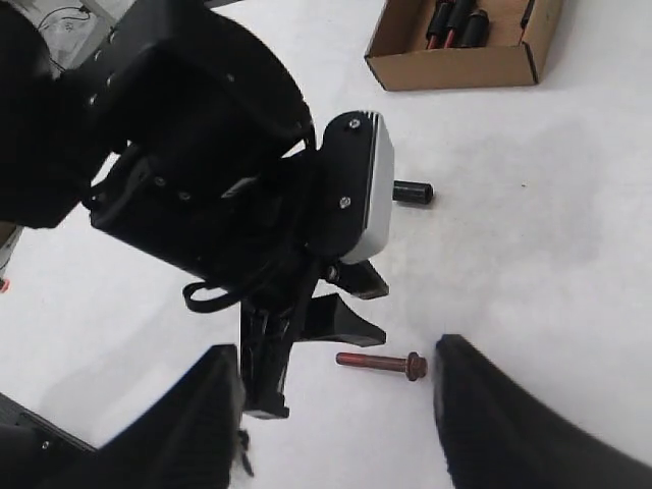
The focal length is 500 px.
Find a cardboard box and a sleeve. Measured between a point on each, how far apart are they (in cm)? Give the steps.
Cardboard box: pixel (458, 69), depth ≈ 44.0 cm
Sleeve: pixel (413, 192), depth ≈ 42.0 cm
Gap in the image plane ≈ 11.6 cm
Depth gap = 44.0 - 42.0 = 2.0 cm
Total distance = √(gap in the image plane² + depth gap²) = √(11.6² + 2.0²) = 11.8 cm
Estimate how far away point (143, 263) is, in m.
0.586
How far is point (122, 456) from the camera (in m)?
0.070
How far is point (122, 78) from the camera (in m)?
0.174
